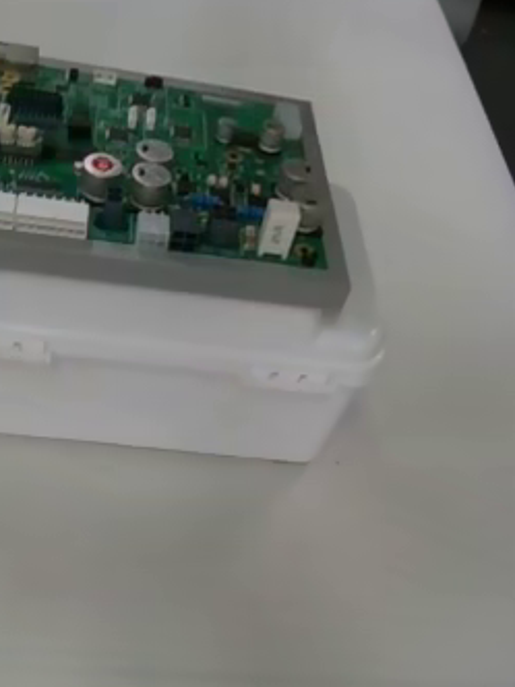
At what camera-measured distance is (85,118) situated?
1.412ft

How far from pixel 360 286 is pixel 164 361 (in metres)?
0.12

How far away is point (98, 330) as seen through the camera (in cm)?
38.8

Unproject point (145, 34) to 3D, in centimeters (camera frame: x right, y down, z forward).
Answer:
(-10.8, -29.2, 81.5)

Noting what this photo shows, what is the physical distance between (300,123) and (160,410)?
0.18m

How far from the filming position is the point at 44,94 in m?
0.43

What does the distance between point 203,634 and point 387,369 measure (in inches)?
9.73

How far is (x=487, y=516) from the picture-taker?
19.88 inches

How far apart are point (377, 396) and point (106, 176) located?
0.25 metres

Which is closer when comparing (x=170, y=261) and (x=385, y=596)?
(x=170, y=261)

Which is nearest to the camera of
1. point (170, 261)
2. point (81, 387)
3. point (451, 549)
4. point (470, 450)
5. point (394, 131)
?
point (170, 261)

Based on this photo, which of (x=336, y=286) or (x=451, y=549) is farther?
(x=451, y=549)

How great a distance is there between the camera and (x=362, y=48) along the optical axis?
914 millimetres

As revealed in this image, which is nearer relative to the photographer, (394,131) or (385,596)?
(385,596)

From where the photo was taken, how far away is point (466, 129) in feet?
2.79

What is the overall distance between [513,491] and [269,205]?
266 mm

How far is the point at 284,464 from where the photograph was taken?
493 millimetres

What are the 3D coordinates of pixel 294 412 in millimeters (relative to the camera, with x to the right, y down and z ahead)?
(20, 39, 449)

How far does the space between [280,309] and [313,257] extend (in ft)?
0.10

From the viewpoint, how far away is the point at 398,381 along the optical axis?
1.867ft

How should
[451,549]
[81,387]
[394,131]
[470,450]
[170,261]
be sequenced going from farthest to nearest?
1. [394,131]
2. [470,450]
3. [451,549]
4. [81,387]
5. [170,261]

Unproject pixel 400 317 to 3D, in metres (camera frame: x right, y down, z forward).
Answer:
(0.105, -0.017, 0.618)

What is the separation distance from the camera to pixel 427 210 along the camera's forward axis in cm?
72.8
